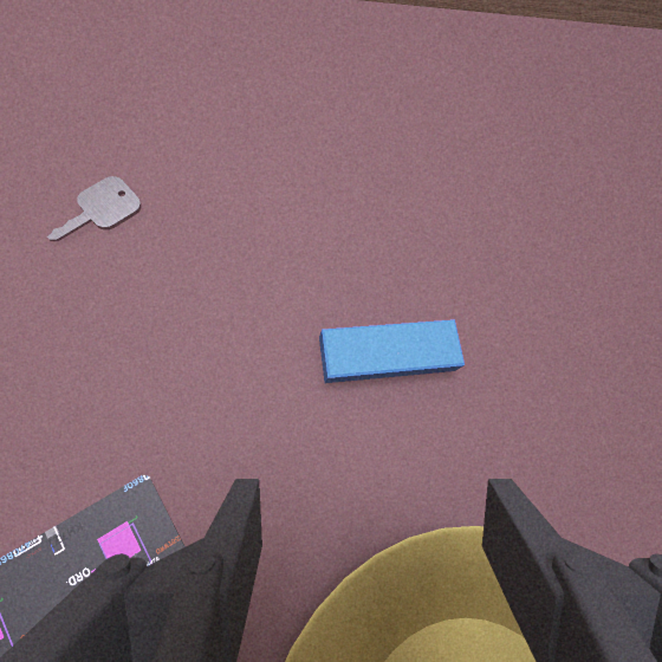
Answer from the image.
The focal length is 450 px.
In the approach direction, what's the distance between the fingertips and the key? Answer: 159 mm.
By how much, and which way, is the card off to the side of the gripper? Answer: Left 121 mm.
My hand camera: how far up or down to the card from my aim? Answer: Down 70 mm.
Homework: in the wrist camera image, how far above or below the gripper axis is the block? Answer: Up 6 mm.
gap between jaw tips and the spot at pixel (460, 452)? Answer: 137 mm.
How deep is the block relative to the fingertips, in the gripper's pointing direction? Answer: 125 mm.
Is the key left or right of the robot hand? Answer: Left.
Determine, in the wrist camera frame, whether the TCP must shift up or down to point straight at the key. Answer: Up.
